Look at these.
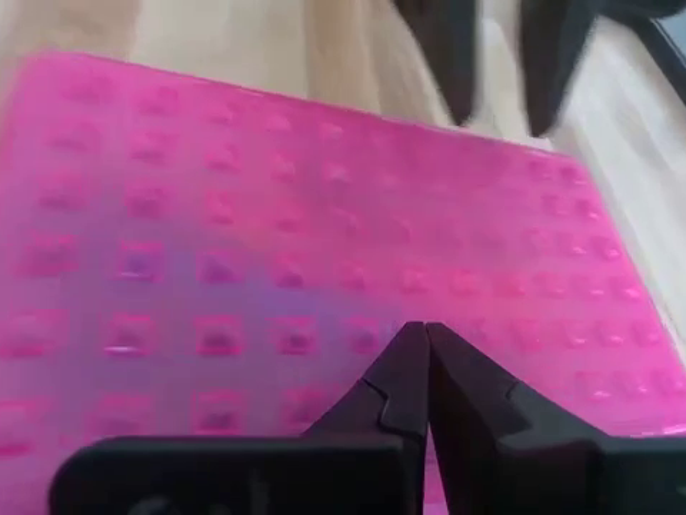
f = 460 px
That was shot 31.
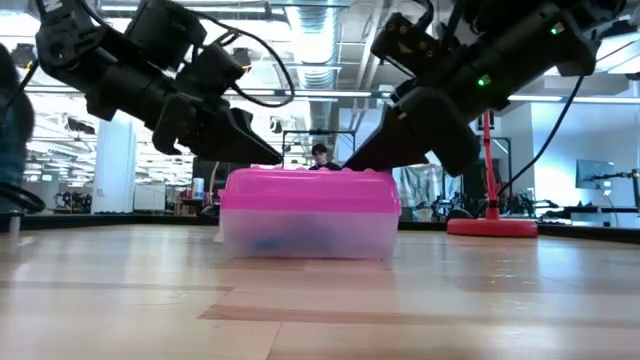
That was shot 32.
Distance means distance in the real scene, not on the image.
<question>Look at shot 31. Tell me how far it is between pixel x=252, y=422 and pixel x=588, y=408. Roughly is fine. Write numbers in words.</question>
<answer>Ninety-one millimetres</answer>
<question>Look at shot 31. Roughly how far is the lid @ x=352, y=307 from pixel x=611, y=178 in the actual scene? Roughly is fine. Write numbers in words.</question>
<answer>Two hundred eighty-six millimetres</answer>
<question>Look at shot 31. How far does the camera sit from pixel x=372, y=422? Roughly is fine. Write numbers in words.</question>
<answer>Sixty-one millimetres</answer>
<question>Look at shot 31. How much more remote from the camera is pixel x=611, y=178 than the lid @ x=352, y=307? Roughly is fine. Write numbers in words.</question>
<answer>Two hundred three millimetres</answer>
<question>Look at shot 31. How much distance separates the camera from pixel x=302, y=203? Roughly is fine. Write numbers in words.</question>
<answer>One hundred twenty-six millimetres</answer>
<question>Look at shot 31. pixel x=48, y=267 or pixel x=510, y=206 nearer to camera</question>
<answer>Pixel x=48, y=267</answer>
